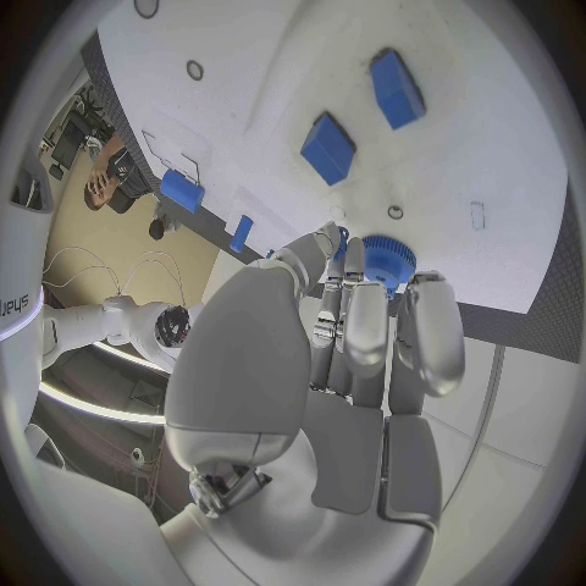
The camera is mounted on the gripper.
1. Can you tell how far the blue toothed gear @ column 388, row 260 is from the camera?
128 mm
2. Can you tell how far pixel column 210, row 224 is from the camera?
383 mm
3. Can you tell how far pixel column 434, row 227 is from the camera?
88 mm
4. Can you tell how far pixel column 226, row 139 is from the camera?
103 mm
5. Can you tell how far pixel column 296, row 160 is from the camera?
97 mm
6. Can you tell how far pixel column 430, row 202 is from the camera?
75 mm
